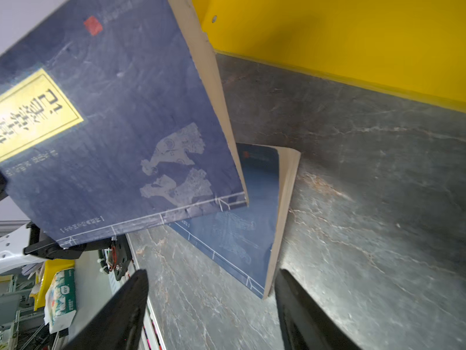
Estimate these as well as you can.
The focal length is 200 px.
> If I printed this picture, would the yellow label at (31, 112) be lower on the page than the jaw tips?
No.
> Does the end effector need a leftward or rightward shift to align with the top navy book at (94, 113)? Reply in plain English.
The side of the gripper that the top navy book at (94, 113) is on is the left.
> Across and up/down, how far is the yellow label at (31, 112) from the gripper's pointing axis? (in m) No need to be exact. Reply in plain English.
The in-plane displacement from the gripper axis to the yellow label at (31, 112) amounts to 0.11 m to the left and 0.06 m up.
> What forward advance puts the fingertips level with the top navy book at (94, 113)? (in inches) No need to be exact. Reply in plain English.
Depth-wise, along the approach, the top navy book at (94, 113) lies in front of the fingers by 2 in.
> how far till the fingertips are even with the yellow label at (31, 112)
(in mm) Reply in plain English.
Moving straight along its axis, the tool tip reaches the level of the yellow label at (31, 112) after 60 mm.
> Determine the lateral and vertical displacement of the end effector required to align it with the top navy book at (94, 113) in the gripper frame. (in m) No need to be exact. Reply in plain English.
The in-plane displacement from the gripper axis to the top navy book at (94, 113) amounts to 0.06 m to the left and 0.06 m up.
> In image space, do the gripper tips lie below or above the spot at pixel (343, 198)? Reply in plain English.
The gripper tips appear below the spot at pixel (343, 198) in the picture.
